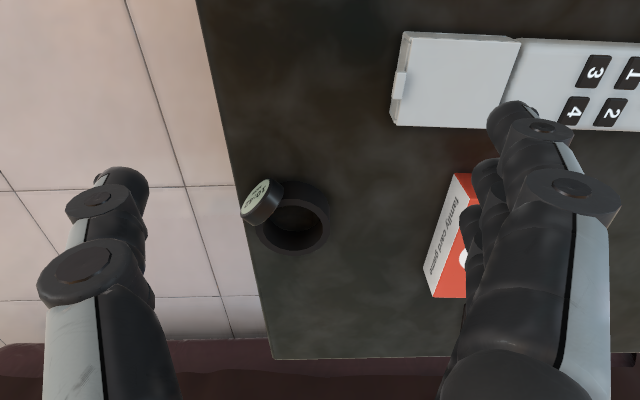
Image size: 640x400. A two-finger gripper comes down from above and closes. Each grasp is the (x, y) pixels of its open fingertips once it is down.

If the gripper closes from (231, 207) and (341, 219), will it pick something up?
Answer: Yes

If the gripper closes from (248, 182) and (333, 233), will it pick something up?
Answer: Yes

